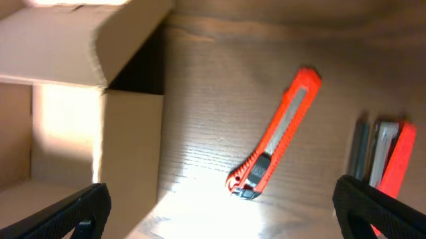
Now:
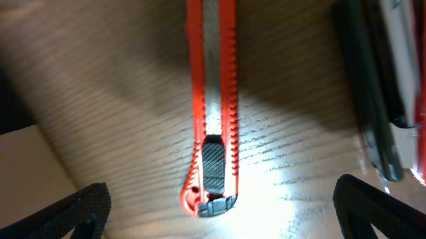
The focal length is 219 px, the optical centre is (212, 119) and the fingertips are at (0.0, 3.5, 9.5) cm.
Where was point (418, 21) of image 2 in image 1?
[390, 151]
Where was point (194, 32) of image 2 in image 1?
[287, 100]
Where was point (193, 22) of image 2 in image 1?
[289, 95]
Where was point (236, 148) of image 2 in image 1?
[275, 166]
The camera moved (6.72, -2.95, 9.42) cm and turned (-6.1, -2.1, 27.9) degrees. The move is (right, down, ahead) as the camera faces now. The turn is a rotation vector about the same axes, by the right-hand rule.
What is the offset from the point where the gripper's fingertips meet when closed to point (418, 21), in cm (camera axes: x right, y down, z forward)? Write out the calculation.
Same point in image 1: (390, 151)
Lens distortion: small, but the point shifts too little to triangulate reliably
Depth ~ 9.1 cm
Right of the camera = (x - centre x) * depth / focal length = (418 - 212) * 9.1 / 219 = 8.6 cm
Down from the camera = (y - centre y) * depth / focal length = (21 - 119) * 9.1 / 219 = -4.1 cm
Offset = (right, down, depth) - fingertips = (8.6, -4.1, 9.1) - (0.0, 3.5, 9.5) = (8.6, -7.6, -0.4) cm
Between the fingers? no
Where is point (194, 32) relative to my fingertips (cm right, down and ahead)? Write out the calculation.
Same point in image 1: (287, 100)
Lens distortion: small
Corrected for the turn = (287, 100) rotated by (6.1, 2.1, -27.9) degrees = (274, 40)
Parallax in x = 274 - 194 = 80 px
Pixels from centre = 274 - 212 = 62 px
Depth = (focal length * move right - pixels from centre * move ahead) / parallax = (219 * 6.72 - 62 * 9.42) / 80 = (1471.68 - 584.04) / 80 = 887.64 / 80 = 11.1 cm
Right of the camera = (x - centre x) * depth / focal length = (194 - 212) * 11.1 / 219 = -0.9 cm
Down from the camera = (y - centre y) * depth / focal length = (32 - 119) * 11.1 / 219 = -4.4 cm
Offset = (right, down, depth) - fingertips = (-0.9, -4.4, 11.1) - (0.0, 3.5, 9.5) = (-0.9, -7.9, 1.6) cm
Between the fingers? no
